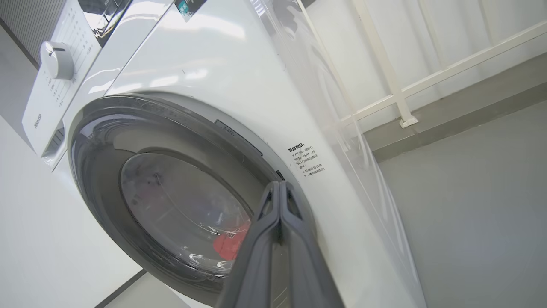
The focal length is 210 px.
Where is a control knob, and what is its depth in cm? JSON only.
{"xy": [57, 60], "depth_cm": 29.9}
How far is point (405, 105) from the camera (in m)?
1.05
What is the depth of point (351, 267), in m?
0.34
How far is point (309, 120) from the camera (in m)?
0.25
